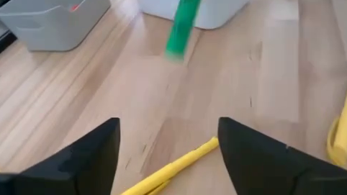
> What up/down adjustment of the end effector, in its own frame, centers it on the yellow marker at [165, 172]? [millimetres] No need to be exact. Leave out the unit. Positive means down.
+89
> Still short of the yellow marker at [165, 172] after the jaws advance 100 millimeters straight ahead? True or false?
False.
